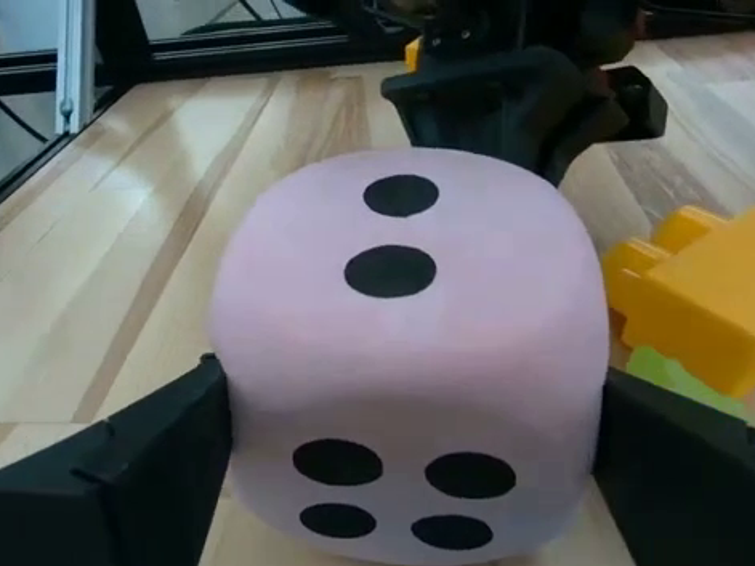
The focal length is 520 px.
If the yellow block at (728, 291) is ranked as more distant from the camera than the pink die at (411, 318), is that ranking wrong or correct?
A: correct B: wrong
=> A
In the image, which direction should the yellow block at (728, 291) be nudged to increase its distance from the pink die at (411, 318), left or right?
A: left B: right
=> B
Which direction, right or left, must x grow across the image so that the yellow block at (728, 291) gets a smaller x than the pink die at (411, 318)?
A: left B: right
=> A
